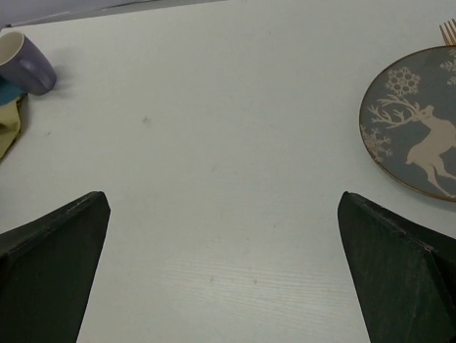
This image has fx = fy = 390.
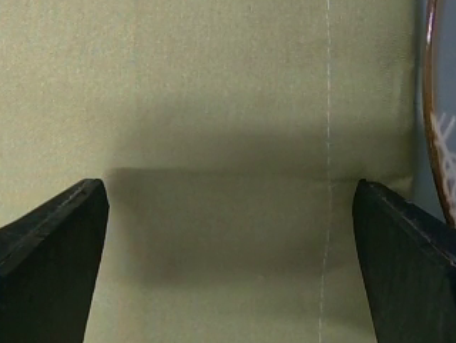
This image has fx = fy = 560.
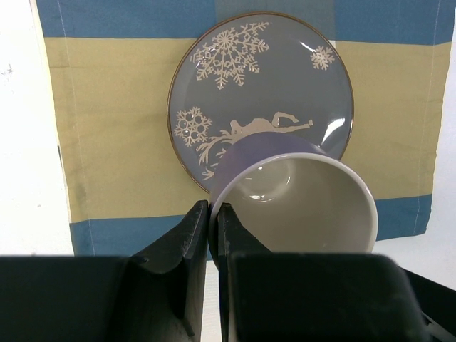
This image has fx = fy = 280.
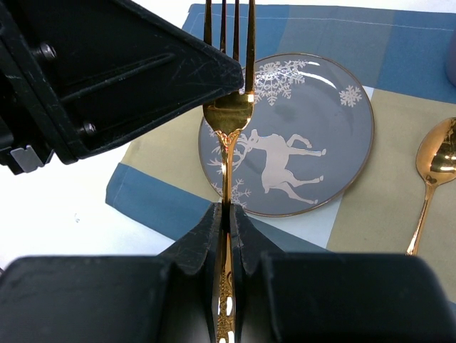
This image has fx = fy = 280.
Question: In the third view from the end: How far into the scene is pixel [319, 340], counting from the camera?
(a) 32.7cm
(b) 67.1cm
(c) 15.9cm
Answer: c

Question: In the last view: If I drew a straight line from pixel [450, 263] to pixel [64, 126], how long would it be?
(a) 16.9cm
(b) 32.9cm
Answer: b

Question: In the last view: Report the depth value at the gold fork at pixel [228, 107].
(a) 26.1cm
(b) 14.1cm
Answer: b

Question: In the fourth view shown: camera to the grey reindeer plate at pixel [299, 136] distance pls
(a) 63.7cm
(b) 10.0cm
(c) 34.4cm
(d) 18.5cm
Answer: c

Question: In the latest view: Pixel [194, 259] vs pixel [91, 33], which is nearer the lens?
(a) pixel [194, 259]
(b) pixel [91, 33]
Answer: a

